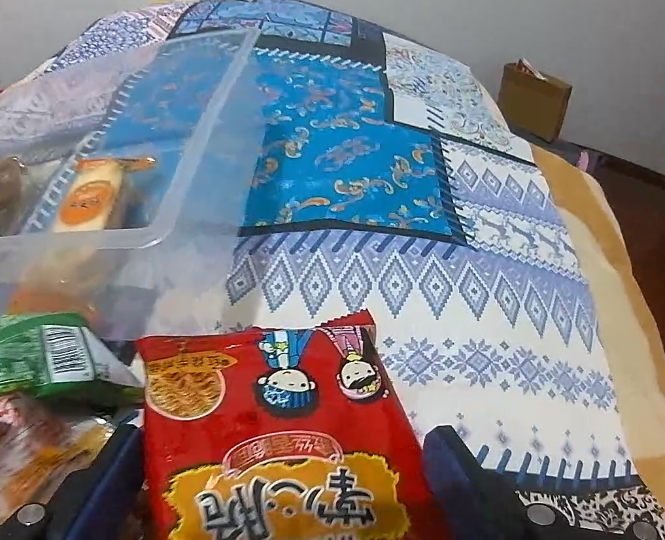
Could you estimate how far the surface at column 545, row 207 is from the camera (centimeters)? About 23.9 centimeters.
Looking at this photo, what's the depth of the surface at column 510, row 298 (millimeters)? 172 millimeters from the camera.
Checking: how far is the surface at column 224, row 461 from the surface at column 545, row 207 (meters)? Best guess: 0.241 meters.
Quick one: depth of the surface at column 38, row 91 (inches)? The depth is 8.0 inches.
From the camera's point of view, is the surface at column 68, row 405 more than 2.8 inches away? Yes.
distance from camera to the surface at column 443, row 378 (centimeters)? Its depth is about 14.3 centimeters.
